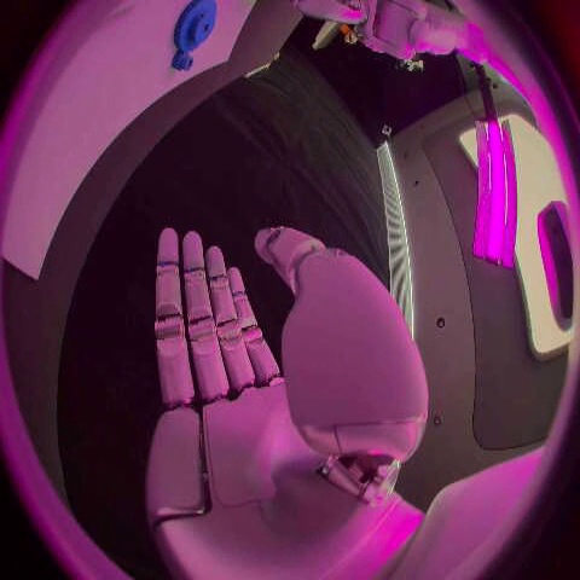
In this photo, of the spot at pixel (x=355, y=158) and the spot at pixel (x=335, y=220), the one closer to the camera is the spot at pixel (x=335, y=220).
The distance from the camera to the spot at pixel (x=404, y=284) is one hundred thirty-five centimetres.
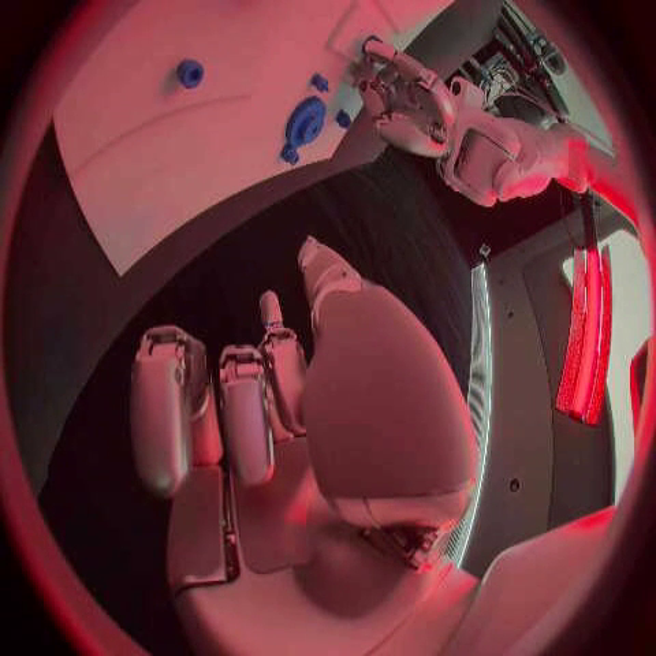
In this photo, of the spot at pixel (x=187, y=176) and the spot at pixel (x=226, y=202), the one closer to the camera is the spot at pixel (x=187, y=176).
The distance from the camera to the spot at pixel (x=422, y=312) is one hundred seven centimetres.
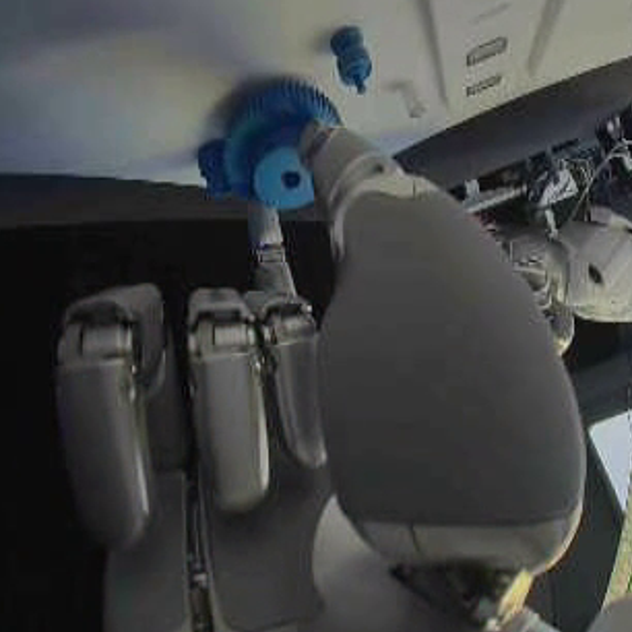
In this photo, of the spot at pixel (x=544, y=168) and the spot at pixel (x=420, y=11), the one closer to the camera is the spot at pixel (x=420, y=11).
The distance from the camera to the spot at pixel (x=372, y=36) is nine centimetres.
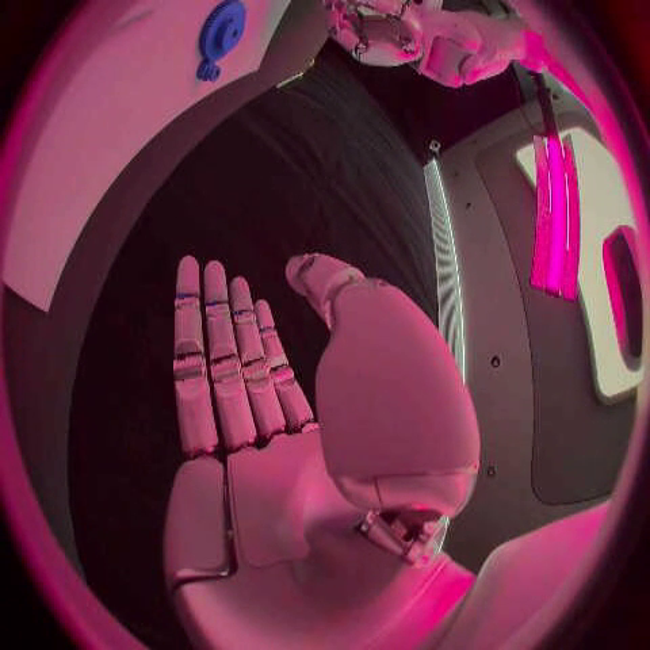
In this photo, of the spot at pixel (x=466, y=347) and the spot at pixel (x=440, y=229), the one closer to the camera is the spot at pixel (x=466, y=347).
The distance from the camera to the spot at pixel (x=332, y=121) is eighty-eight centimetres.
